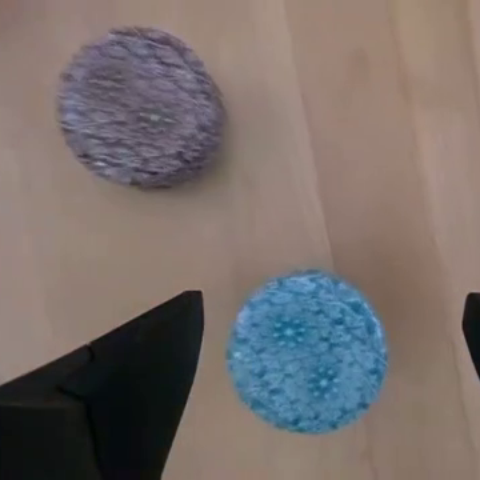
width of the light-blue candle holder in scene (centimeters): 6.1
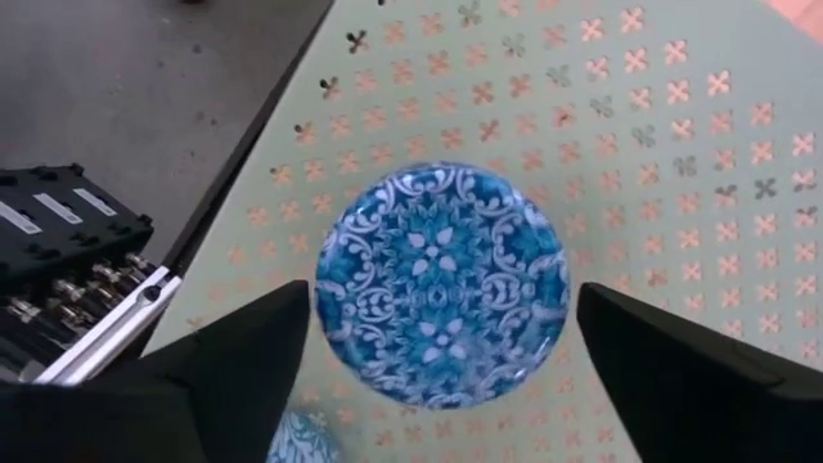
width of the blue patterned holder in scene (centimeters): 5.7
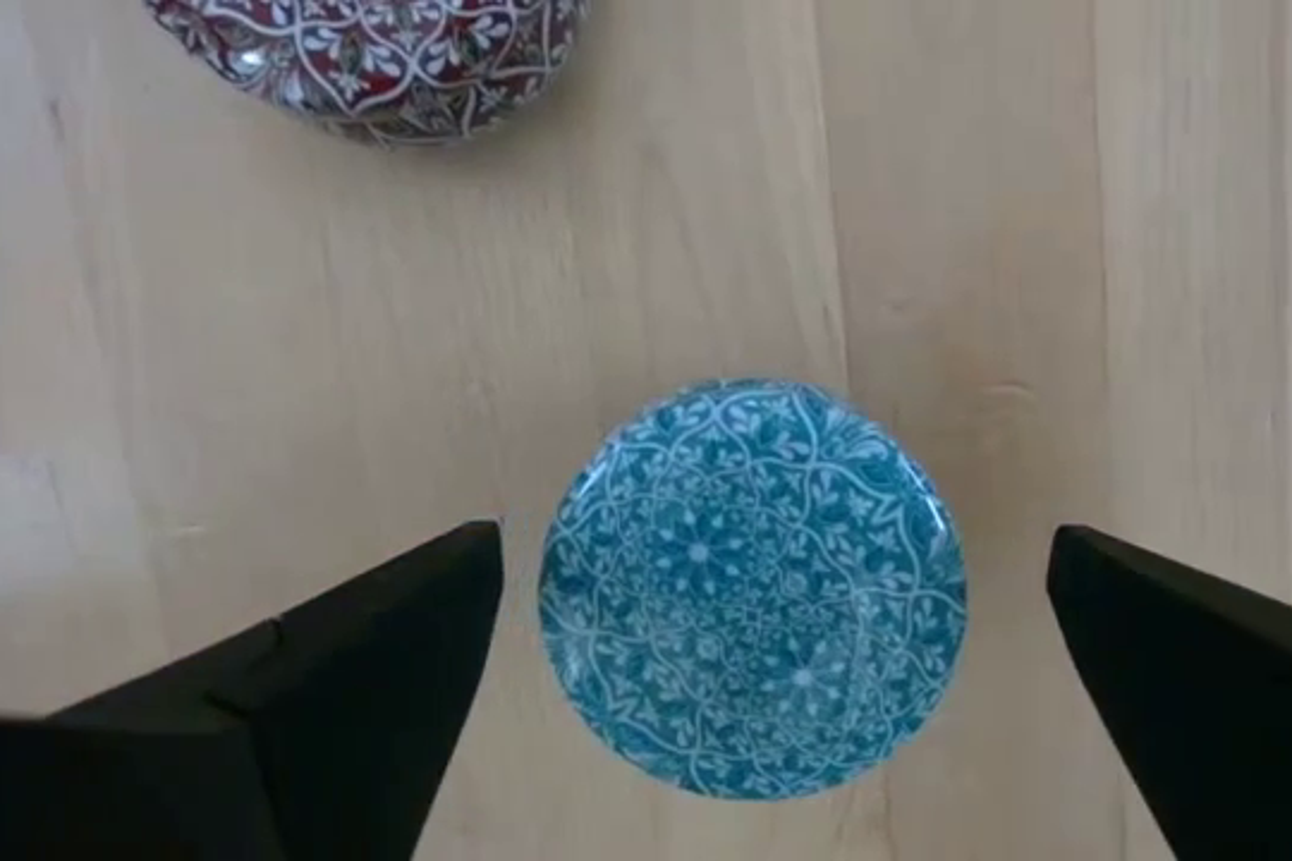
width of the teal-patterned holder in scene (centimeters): 5.8
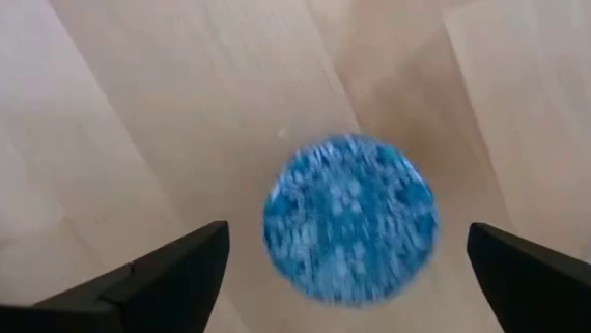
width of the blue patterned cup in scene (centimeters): 6.1
